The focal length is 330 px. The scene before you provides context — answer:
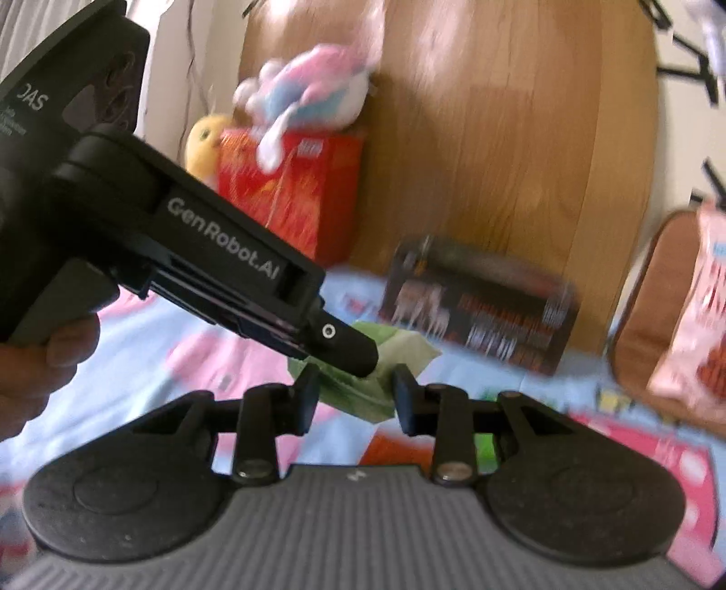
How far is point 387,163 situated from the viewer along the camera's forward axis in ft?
1.536

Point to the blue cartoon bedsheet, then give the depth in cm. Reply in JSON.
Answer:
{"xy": [150, 327], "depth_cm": 27.5}

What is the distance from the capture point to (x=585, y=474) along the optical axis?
0.046m

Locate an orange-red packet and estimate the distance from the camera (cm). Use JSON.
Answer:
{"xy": [390, 449], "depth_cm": 19.2}

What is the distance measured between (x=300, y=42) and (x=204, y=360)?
0.542 meters

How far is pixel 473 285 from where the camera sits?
0.303 metres

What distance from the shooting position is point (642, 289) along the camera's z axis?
31.6cm

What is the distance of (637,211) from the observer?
29.5 centimetres

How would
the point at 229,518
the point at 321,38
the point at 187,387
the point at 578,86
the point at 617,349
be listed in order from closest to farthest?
the point at 229,518
the point at 187,387
the point at 578,86
the point at 617,349
the point at 321,38

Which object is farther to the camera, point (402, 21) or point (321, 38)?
point (321, 38)

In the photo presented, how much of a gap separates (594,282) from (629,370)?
0.125m

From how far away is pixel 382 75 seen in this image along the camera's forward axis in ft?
1.408

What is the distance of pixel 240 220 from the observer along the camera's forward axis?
8.2 cm

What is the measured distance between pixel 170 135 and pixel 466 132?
0.625 m

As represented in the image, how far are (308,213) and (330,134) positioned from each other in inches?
4.34

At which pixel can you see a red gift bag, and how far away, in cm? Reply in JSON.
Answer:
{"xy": [291, 200], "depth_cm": 43.8}

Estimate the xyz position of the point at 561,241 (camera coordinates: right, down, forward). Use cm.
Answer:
(26.8, -6.2, 37.0)

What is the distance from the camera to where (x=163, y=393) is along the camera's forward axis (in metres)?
0.203

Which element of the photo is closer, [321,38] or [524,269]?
[524,269]

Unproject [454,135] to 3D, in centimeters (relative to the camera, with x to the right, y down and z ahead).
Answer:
(13.6, -20.6, 40.4)
